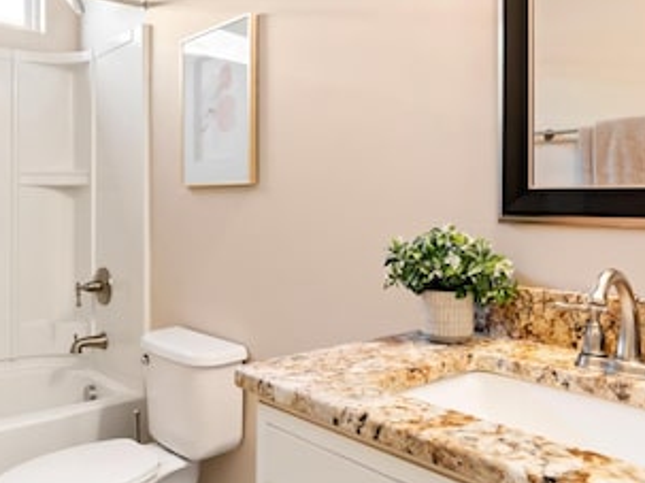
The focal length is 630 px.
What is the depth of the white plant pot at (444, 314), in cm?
120.6
